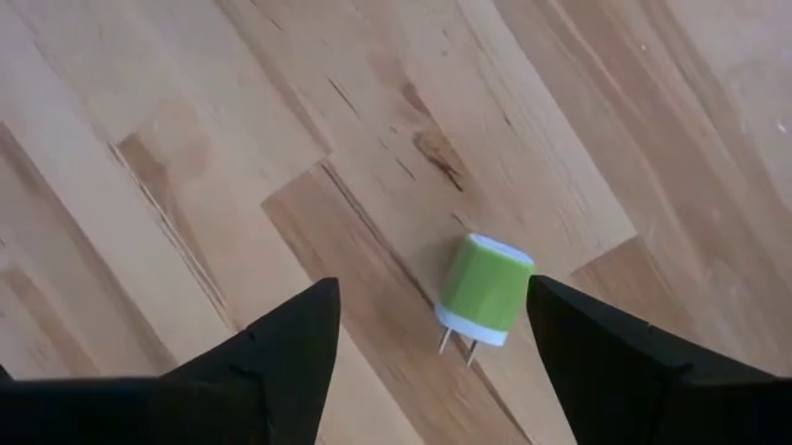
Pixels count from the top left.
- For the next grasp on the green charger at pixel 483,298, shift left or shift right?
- Right.
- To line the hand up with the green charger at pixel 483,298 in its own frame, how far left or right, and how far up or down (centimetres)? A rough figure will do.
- Right: 2 cm and down: 2 cm.
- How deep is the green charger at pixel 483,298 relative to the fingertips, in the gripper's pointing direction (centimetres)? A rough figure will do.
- 3 cm.
